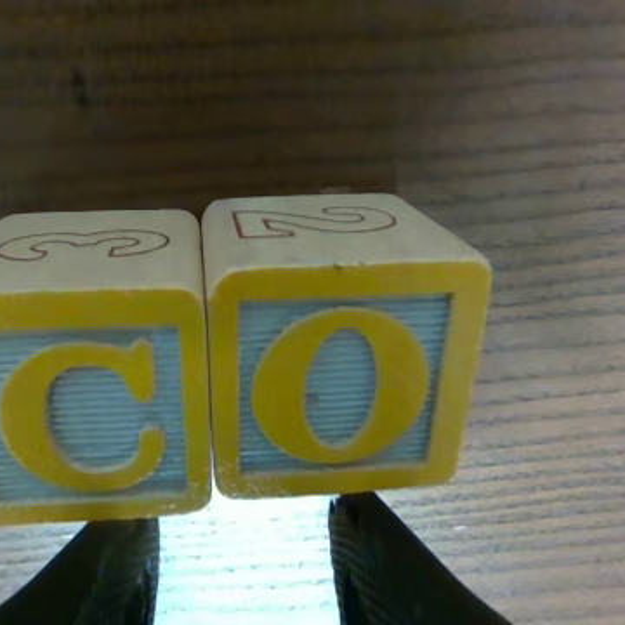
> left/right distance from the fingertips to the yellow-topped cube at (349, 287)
right 1.2 centimeters
